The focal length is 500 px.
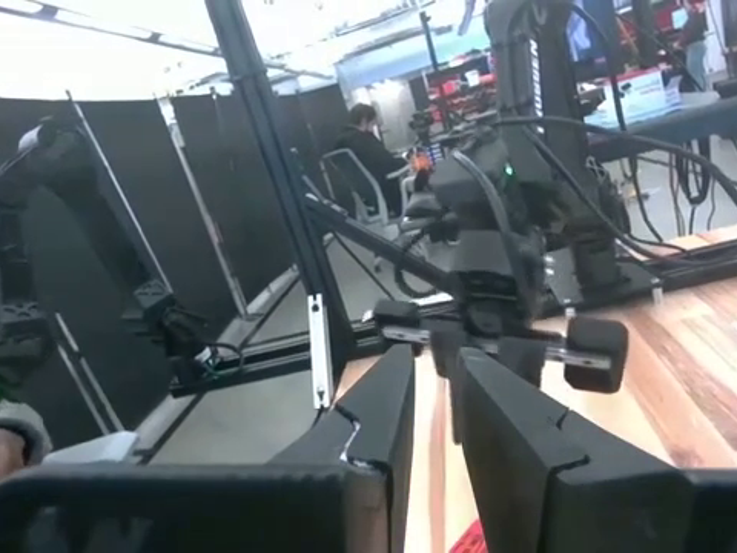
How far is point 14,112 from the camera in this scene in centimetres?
241.1

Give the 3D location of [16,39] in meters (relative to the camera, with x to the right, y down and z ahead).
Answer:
(-1.853, -1.249, 2.686)

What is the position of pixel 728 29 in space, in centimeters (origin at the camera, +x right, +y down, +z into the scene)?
(297.0, -203.2, 396.6)

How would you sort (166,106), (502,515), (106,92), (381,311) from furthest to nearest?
(166,106) > (106,92) > (381,311) > (502,515)

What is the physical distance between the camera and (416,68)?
13.575 ft

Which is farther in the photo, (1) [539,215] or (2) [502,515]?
(1) [539,215]

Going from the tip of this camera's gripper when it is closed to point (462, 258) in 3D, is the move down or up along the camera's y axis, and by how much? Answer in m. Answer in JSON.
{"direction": "up", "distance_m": 0.032}

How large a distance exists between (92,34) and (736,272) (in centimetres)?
368.3

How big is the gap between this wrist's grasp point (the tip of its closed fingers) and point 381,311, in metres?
0.276

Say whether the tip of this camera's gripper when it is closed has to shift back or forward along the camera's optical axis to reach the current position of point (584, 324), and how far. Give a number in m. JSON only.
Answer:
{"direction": "forward", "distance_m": 0.228}

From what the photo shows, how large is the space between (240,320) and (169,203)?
92.4 centimetres

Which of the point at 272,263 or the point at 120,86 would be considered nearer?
the point at 120,86

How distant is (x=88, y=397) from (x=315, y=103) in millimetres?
2756

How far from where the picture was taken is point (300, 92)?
4.116m

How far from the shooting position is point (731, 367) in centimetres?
44.0

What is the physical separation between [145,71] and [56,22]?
1.930ft

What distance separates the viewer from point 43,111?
8.463 ft

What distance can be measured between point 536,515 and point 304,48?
4.618 m

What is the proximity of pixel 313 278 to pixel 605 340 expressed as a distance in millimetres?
416

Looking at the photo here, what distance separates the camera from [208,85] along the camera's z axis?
12.901 ft

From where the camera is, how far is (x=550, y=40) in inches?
20.54

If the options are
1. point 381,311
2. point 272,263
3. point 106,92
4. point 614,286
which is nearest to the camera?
point 381,311

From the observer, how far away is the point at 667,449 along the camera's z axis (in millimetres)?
378

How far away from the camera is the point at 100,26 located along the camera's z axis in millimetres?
3264

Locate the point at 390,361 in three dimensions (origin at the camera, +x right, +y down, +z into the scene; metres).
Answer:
(0.004, 0.016, 0.095)

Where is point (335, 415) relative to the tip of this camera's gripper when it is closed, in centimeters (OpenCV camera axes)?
(-2.0, 0.1, -3.6)
